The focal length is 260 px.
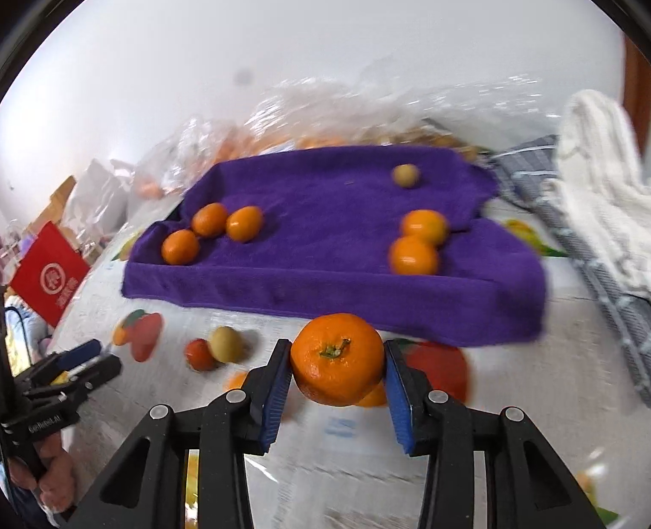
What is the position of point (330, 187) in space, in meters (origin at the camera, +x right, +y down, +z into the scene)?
(0.005, -0.089, 0.295)

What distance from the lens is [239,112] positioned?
40.3cm

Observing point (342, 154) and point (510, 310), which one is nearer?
point (510, 310)

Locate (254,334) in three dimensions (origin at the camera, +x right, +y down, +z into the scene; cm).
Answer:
(-5.2, 5.1, 18.3)

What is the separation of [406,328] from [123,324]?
27.6 cm

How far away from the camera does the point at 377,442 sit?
0.119 metres

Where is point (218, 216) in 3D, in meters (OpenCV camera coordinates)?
(-0.112, -0.052, 0.259)

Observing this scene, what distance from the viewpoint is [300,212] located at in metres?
0.270

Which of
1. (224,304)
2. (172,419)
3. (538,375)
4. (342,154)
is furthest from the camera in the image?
(342,154)

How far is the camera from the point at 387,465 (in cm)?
10.8

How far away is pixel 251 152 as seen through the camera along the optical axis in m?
0.355

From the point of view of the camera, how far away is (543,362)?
121mm

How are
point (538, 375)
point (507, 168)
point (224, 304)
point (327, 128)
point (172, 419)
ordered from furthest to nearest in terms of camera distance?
point (327, 128)
point (507, 168)
point (224, 304)
point (538, 375)
point (172, 419)

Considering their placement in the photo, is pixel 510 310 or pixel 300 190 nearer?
pixel 510 310

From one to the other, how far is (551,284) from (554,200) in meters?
0.089

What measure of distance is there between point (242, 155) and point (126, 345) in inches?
11.72

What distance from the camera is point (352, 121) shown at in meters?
0.316

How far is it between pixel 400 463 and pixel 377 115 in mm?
362

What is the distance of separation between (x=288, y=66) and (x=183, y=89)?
0.222 m

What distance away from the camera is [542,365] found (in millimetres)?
120

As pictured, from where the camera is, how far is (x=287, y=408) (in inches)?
5.60

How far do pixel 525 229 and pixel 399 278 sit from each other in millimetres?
175
